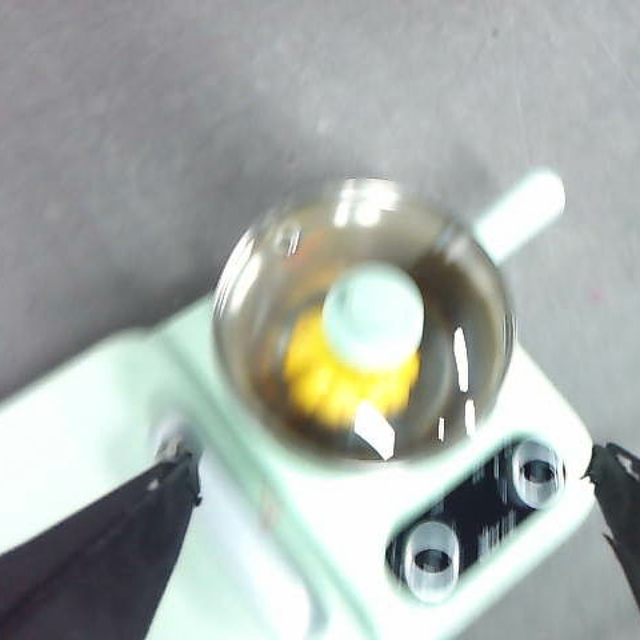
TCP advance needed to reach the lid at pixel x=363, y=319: 15.2 centimetres.
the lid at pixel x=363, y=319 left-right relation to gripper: Left.
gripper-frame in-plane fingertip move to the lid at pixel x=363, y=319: Left 1.7 centimetres; down 2.4 centimetres.
